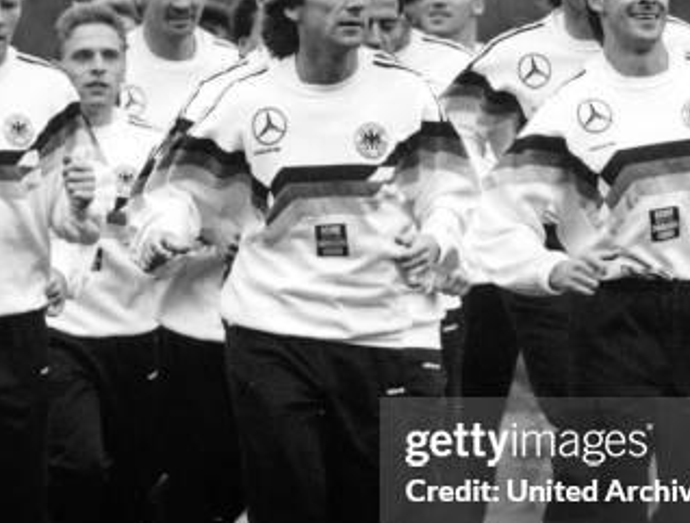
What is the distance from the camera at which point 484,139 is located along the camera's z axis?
2220cm

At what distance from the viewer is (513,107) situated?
21.9 meters

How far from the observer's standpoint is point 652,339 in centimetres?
1876

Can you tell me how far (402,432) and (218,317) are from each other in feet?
12.1

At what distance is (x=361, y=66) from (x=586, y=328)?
3.20 ft

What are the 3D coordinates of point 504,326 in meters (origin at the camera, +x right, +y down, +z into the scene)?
(0.57, 0.23, 24.10)

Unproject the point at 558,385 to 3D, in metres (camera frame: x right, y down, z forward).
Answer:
(0.69, 0.40, 21.96)

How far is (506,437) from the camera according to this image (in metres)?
25.3

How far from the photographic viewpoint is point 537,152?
62.8ft

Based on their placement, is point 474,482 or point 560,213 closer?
point 560,213

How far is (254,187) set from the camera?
62.1 ft

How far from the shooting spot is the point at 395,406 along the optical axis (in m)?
18.7

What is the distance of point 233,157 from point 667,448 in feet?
4.83

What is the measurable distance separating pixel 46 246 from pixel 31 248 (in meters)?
0.09

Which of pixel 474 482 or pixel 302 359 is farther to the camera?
pixel 474 482

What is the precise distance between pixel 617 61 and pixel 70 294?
212cm

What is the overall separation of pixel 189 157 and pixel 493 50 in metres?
2.98

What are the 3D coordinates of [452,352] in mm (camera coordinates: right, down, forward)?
(367, 311, 23083)

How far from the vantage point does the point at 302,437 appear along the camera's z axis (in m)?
18.6

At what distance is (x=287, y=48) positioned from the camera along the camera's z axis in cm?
1919

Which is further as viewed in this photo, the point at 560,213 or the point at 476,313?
the point at 476,313
